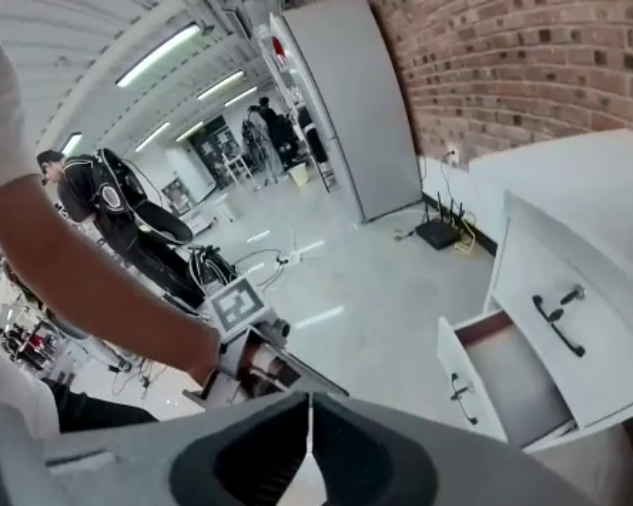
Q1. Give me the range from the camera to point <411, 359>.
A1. Estimated at 69.1 centimeters.

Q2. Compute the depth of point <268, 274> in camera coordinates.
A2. Around 153.5 centimeters.

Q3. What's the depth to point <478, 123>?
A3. It's 80.0 centimeters away.

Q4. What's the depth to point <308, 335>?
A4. The depth is 97.8 centimeters.

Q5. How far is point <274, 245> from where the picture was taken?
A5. 185.2 centimeters, roughly.

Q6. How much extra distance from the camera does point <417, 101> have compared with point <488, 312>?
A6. It's 80.9 centimeters deeper.

